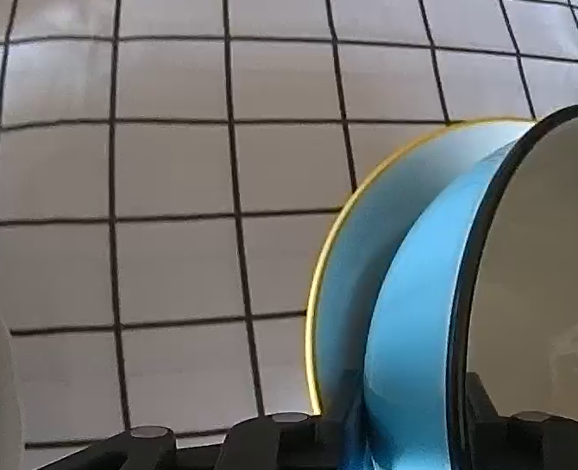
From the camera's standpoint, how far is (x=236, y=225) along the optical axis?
219mm

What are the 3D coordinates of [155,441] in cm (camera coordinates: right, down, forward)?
(-2.1, 3.0, 9.2)

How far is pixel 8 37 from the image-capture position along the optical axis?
0.731 ft

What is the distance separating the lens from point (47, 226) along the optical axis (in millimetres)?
205

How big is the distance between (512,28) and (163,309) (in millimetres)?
198

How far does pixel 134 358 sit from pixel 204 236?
0.047m

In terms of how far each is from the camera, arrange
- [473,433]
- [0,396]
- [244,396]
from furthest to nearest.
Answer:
[244,396], [0,396], [473,433]

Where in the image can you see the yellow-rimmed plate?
(337,285)

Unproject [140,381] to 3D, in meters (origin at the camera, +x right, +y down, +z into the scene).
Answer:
(-0.048, 0.045, 0.197)

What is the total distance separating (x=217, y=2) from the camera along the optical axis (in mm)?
246

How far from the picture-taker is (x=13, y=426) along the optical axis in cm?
15.4

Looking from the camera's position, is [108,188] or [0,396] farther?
[108,188]

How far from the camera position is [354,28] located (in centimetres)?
25.5

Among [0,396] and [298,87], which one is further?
[298,87]

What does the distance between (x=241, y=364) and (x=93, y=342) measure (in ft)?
0.159

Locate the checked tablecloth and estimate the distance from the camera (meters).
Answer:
(199, 147), 0.225 meters

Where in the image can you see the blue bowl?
(406,354)

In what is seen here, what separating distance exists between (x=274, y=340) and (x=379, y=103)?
0.101m

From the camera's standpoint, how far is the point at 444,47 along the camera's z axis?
262mm

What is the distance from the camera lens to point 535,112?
0.859ft
